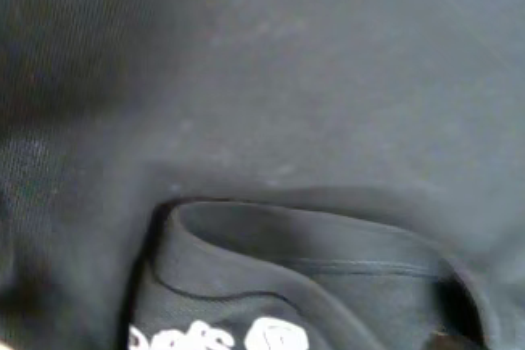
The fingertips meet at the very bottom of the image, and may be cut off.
fingertips to the small white sleeve logo located at (276, 339) under 3 cm? (Y/N)
N

